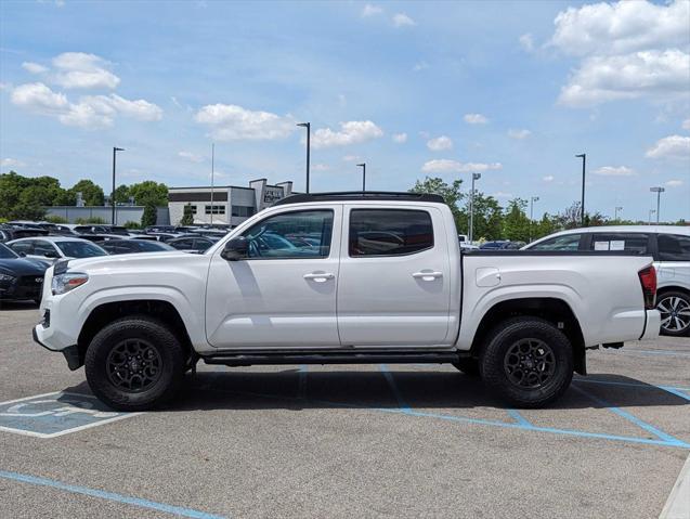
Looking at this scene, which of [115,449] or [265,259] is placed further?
[265,259]

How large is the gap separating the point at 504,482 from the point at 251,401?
9.98ft

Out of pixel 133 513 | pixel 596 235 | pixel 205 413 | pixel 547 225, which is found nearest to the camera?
pixel 133 513

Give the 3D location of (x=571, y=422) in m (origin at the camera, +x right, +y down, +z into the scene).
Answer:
(2.05, 1.47, 6.36)

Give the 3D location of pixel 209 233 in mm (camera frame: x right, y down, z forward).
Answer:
(-7131, -1369, 37031)

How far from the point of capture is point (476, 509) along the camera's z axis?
430 cm

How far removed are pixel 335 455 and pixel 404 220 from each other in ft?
8.00

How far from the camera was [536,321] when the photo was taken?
22.0 feet

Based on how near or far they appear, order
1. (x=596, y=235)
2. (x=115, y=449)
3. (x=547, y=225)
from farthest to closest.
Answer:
(x=547, y=225)
(x=596, y=235)
(x=115, y=449)

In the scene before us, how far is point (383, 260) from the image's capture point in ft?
21.5

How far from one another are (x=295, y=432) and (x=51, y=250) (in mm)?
13495

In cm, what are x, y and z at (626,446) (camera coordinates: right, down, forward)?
(226, 150, 563)

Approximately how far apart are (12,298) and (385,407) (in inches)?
425

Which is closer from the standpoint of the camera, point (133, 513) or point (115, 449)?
point (133, 513)

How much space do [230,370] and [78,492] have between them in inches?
168

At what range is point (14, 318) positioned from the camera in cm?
1362

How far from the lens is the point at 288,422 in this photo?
623 centimetres

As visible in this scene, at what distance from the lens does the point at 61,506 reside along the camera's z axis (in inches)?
169

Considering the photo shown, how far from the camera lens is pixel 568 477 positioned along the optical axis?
4898 mm

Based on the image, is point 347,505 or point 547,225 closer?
point 347,505

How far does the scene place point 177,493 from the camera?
4.52 m

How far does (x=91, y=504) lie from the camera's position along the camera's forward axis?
14.2 ft

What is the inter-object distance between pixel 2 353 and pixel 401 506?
7.20 metres
